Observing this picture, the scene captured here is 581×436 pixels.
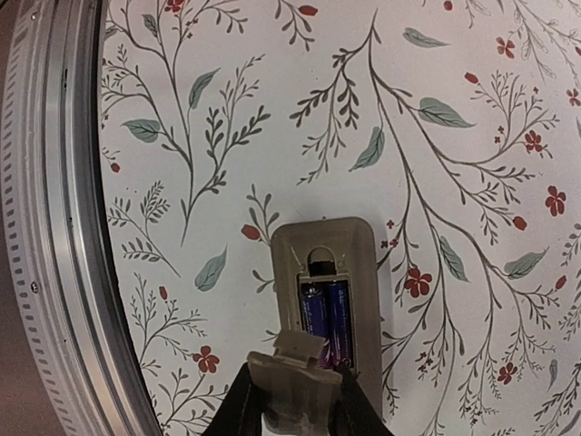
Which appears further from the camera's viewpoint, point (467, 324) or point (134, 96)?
point (134, 96)

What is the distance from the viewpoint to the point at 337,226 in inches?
5.40

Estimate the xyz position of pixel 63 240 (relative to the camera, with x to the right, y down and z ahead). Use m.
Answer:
(-0.175, 0.019, 0.192)

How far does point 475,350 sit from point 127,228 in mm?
222

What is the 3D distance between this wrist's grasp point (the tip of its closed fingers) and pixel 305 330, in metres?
0.04

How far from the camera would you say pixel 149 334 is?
0.588 ft

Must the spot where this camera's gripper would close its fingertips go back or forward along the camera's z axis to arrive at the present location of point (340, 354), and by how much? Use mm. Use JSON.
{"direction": "forward", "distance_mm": 43}

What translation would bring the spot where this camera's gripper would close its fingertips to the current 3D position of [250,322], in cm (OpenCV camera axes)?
(-2.5, 0.7, 7.2)

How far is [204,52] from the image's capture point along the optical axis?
0.545 ft

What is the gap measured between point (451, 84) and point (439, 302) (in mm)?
116

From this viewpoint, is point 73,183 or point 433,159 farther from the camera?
point 73,183

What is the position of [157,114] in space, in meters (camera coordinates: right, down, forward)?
(-0.083, -0.062, 0.173)

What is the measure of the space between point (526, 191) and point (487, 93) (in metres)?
0.06

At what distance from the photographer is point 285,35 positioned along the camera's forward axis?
0.16m

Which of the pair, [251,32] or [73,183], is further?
[73,183]

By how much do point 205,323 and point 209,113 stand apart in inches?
4.79

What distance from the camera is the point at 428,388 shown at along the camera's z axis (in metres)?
0.15

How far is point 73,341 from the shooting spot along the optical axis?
0.20 meters

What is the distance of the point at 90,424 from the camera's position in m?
0.20

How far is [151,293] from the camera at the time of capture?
0.18m

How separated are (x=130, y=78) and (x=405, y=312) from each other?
0.732 ft

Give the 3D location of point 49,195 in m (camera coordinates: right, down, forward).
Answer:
(-0.193, -0.016, 0.194)

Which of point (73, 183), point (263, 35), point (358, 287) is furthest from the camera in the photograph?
point (73, 183)

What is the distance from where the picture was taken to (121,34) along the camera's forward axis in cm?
17.9

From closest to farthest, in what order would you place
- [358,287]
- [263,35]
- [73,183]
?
[358,287], [263,35], [73,183]

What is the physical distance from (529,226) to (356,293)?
10.5 centimetres

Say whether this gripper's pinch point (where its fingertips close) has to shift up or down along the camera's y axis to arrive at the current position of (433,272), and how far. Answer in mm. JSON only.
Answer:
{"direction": "up", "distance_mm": 23}
